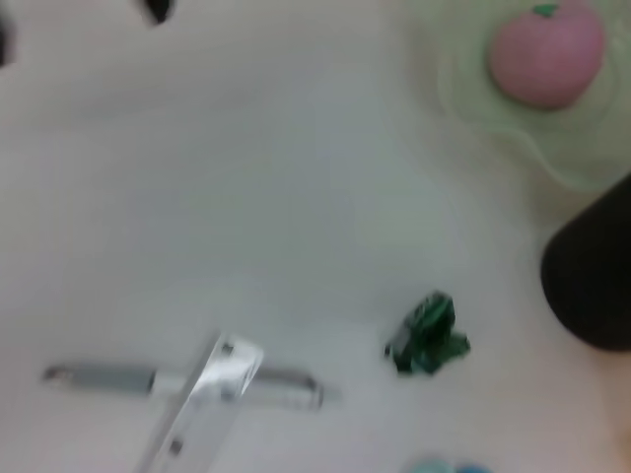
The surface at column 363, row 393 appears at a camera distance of 302 mm.
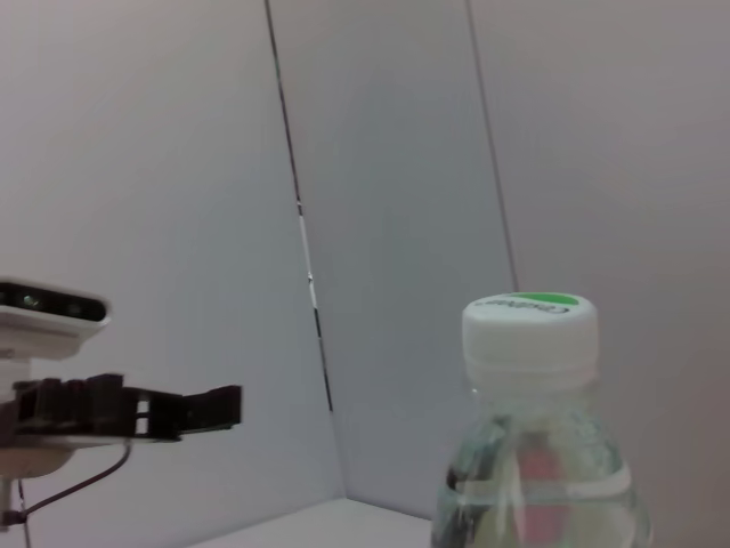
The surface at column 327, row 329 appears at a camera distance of 1005 mm.
